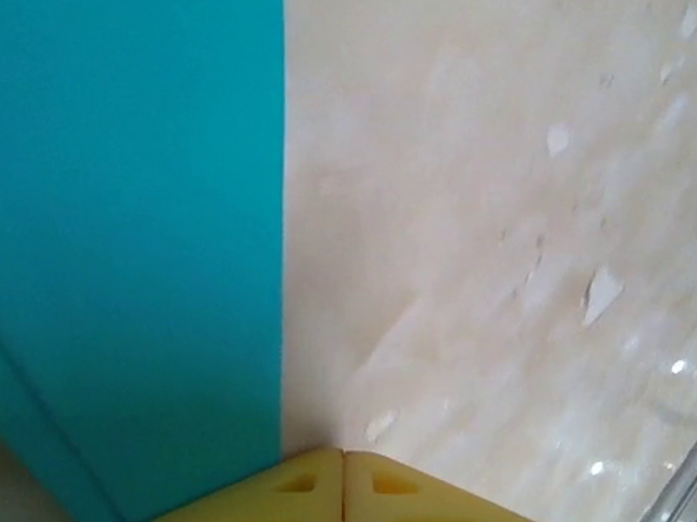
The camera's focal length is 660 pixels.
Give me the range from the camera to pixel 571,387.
5.5 inches.
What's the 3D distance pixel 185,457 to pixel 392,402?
1.5 inches.
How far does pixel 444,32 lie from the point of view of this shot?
3.3 inches.
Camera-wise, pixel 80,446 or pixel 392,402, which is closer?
Pixel 80,446.
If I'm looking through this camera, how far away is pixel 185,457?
2.8 inches.
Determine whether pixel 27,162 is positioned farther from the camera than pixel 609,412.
No.
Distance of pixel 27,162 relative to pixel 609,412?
5.7 inches.
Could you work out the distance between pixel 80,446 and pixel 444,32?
2.6 inches.
